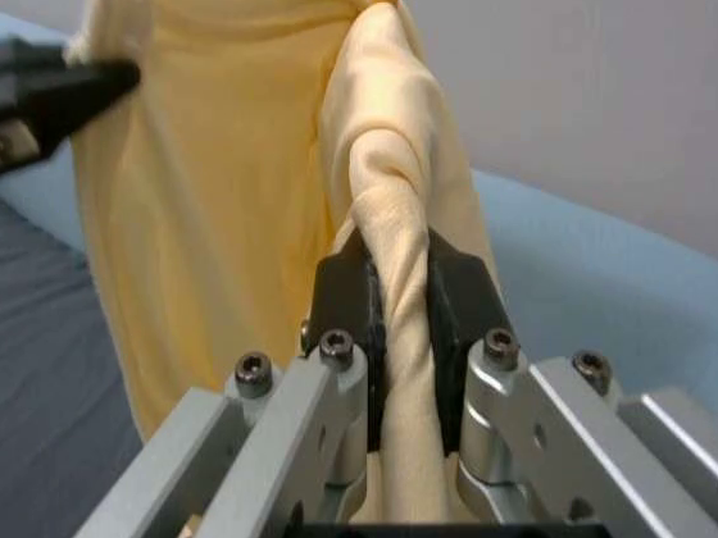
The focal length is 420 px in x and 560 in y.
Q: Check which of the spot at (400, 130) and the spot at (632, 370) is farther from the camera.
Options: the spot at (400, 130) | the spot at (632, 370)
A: the spot at (632, 370)
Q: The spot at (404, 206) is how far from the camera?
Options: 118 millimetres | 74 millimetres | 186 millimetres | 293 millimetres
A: 118 millimetres
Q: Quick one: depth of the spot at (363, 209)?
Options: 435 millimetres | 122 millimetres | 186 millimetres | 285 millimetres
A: 122 millimetres
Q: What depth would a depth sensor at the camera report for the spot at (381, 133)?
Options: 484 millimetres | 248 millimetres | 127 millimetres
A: 127 millimetres
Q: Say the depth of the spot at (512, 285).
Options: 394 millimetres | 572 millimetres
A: 572 millimetres
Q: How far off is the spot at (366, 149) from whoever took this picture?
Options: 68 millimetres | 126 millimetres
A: 126 millimetres
